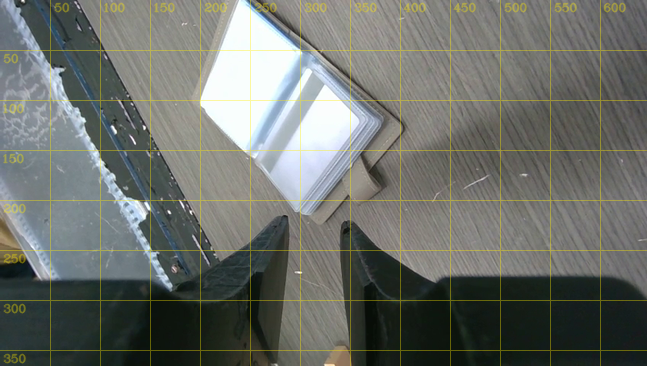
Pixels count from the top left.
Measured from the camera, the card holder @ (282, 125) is 24 cm away.
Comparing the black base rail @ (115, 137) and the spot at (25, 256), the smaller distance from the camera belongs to the black base rail @ (115, 137).
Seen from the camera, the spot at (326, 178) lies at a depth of 23 cm.
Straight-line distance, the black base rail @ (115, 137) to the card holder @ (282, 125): 25 cm.
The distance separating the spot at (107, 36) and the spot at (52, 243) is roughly 43 cm.
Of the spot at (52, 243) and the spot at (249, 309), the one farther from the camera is the spot at (52, 243).
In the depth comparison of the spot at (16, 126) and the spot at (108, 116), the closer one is the spot at (108, 116).
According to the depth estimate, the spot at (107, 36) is 33 cm from the camera.
